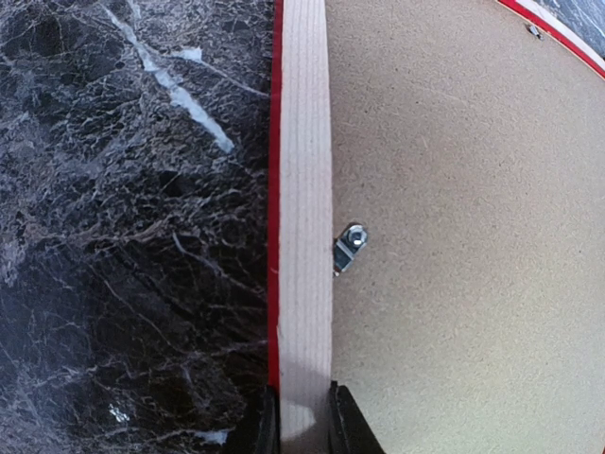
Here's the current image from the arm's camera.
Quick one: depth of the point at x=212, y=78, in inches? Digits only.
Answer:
4.2
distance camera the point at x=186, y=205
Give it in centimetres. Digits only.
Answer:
10.1
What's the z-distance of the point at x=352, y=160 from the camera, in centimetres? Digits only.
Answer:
11.0
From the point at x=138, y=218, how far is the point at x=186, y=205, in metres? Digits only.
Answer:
0.017
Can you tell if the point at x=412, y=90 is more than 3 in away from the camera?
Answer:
Yes.
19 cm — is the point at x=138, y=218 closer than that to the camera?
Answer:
Yes.
